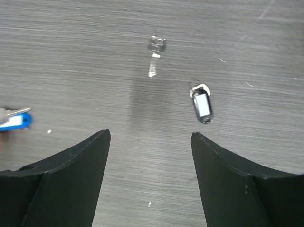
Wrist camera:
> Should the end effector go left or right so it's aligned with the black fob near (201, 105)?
right
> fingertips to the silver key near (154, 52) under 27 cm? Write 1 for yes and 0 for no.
1
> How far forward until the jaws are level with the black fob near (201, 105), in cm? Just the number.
8.7
